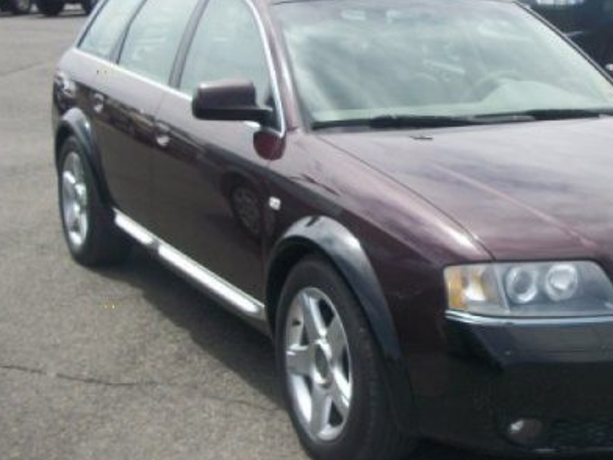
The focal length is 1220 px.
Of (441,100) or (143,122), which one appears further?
(143,122)

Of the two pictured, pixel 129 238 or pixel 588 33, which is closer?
pixel 129 238

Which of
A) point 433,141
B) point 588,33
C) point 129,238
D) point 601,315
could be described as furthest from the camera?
point 588,33

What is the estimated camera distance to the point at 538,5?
12.0m

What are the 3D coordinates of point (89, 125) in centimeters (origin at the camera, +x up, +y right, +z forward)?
(53, -110, 638)

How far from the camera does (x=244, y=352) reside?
525 centimetres

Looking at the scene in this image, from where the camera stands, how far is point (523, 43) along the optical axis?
17.1ft

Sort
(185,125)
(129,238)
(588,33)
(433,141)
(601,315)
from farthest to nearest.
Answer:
(588,33), (129,238), (185,125), (433,141), (601,315)

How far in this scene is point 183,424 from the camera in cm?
453

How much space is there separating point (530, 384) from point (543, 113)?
1625 millimetres

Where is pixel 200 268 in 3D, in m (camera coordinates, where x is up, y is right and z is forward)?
(-0.16, -0.43, 5.11)

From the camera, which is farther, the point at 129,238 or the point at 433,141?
the point at 129,238

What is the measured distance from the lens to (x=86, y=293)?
628cm

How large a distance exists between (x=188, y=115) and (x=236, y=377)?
3.65ft

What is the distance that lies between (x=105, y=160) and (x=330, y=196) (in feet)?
7.88

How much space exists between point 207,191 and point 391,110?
853 mm

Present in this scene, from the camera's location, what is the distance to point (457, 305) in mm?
3508

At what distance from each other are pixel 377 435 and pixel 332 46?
170 cm

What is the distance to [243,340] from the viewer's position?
5403mm

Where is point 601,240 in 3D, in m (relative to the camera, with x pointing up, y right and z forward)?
(-0.03, 0.87, 3.55)

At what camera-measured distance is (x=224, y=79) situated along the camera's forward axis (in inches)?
195

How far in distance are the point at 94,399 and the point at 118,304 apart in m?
1.27

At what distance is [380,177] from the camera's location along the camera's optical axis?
3964 millimetres
